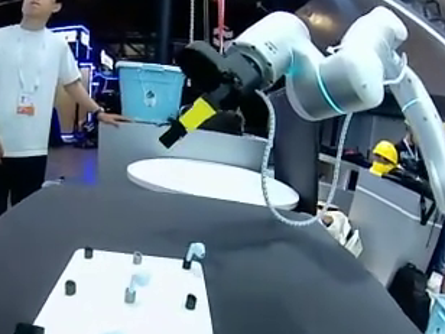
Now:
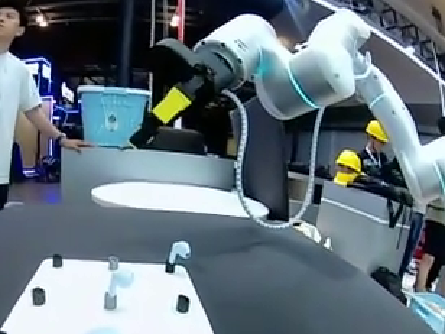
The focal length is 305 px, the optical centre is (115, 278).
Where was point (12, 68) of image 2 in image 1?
[50, 44]
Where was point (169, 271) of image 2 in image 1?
[186, 267]
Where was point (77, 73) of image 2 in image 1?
[117, 39]
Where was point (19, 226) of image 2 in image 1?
[55, 212]
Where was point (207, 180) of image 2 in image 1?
[242, 160]
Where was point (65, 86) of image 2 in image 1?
[104, 53]
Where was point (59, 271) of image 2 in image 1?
[90, 262]
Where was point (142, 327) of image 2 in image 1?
[153, 321]
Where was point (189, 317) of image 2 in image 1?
[195, 314]
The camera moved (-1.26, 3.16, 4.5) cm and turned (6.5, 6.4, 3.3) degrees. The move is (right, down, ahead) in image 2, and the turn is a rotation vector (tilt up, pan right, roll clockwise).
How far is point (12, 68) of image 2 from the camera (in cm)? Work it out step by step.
In image 1: (50, 44)
Lens distortion: too large to triangulate
Depth by eye ≈ 102.8 cm
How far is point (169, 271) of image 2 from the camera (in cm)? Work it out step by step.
In image 1: (186, 267)
Lens distortion: small
Corrected for the turn = (186, 267) rotated by (-6.5, -6.4, -3.3) degrees = (151, 299)
Shift in y = 299 - 271 = 28 px
Pixels from centre = 299 - 278 = 21 px
Depth = (focal length * move down - pixels from centre * move ahead) / shift = (305 * 3.16 - 21 * 4.5) / 28 = (963.8 - 94.5) / 28 = 869.3 / 28 = 31.0 cm
